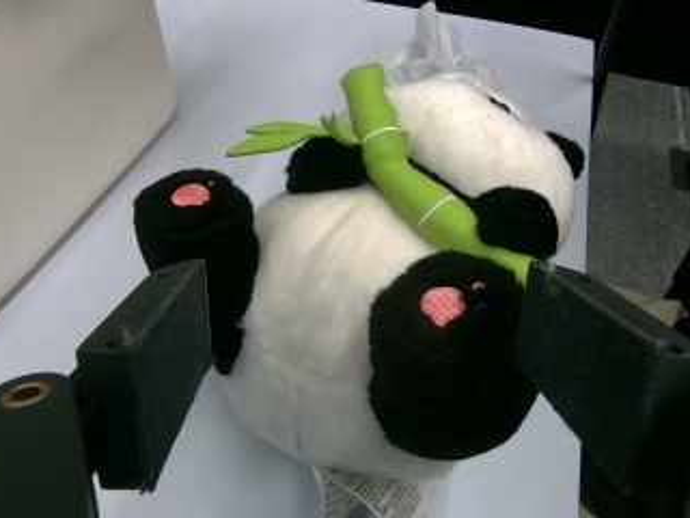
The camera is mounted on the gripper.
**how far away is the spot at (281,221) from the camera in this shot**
Maybe 189 mm.

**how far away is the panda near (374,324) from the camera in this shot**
Maybe 139 mm.

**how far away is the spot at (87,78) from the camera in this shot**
Maybe 268 mm.

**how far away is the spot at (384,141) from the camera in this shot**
Maybe 185 mm.

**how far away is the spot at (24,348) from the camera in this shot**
Maybe 256 mm.

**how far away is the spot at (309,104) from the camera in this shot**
Maybe 392 mm.

